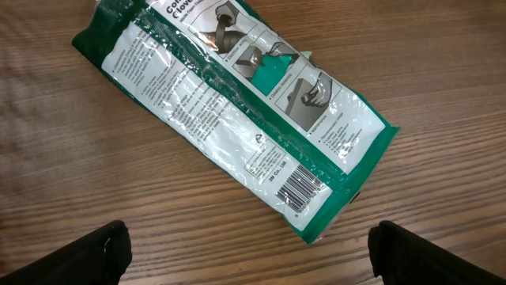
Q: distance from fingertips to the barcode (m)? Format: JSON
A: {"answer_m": 0.143}
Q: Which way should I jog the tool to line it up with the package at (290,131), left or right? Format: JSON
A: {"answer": "right"}
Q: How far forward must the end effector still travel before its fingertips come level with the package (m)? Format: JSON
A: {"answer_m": 0.135}
